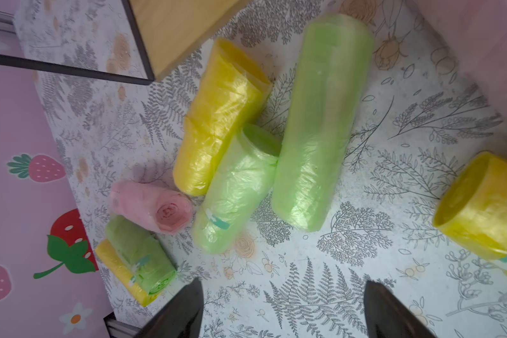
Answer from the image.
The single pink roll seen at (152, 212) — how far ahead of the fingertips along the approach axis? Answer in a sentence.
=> The approach-axis offset between the TCP and the single pink roll seen at (152, 212) is 5.9 in.
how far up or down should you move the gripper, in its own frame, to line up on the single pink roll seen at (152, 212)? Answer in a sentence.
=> The up/down offset of the single pink roll seen at (152, 212) from the tool axis, in the gripper's own frame, is 2.6 in down.
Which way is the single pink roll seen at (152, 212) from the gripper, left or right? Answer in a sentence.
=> To grasp the single pink roll seen at (152, 212), the jaws have to slide left.
